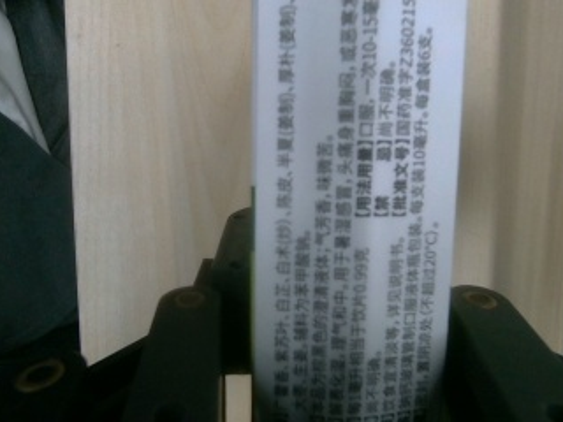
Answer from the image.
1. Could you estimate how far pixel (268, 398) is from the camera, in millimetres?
69
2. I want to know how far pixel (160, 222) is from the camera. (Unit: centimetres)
16.7
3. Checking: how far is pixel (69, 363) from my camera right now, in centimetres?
6.2
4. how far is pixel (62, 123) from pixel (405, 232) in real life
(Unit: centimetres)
24.9
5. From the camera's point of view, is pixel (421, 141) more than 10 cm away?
No
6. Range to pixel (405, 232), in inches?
2.5
